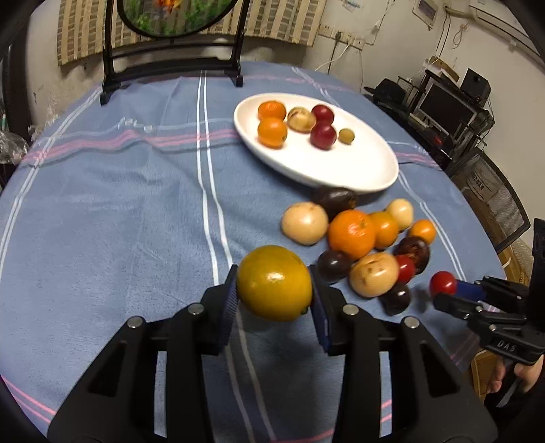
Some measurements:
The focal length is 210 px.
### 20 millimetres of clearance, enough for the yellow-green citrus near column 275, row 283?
no

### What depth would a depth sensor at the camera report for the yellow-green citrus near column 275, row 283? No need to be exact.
about 89 millimetres

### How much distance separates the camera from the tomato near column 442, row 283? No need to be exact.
about 136 millimetres

